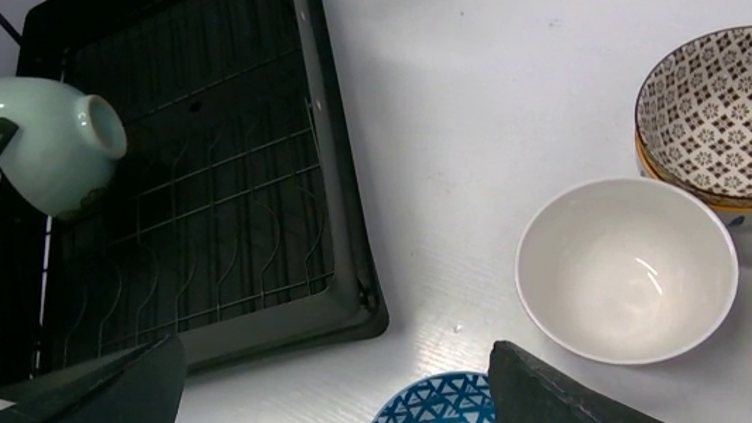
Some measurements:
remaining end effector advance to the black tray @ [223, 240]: 24.3 centimetres
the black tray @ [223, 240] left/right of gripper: left
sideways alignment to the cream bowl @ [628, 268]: right: 18.4 centimetres
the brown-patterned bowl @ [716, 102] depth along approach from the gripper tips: 24.5 centimetres
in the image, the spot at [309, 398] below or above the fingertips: below
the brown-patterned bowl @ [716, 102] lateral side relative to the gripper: right
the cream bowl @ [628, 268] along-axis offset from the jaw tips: 15.8 centimetres
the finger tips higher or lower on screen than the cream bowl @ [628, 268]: lower
